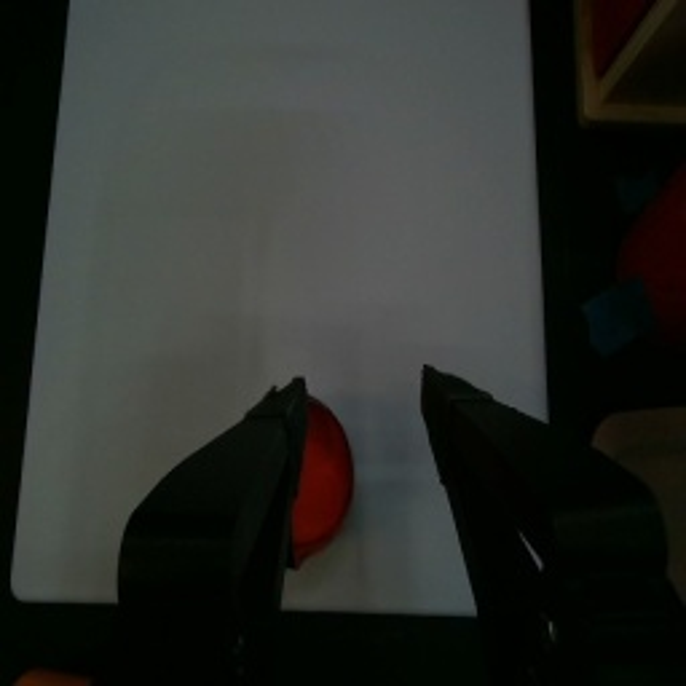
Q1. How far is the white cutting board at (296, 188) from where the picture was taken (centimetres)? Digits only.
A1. 23.7

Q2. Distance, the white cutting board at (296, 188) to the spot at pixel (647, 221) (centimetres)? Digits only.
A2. 18.6

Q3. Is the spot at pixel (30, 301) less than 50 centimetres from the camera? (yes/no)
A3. yes

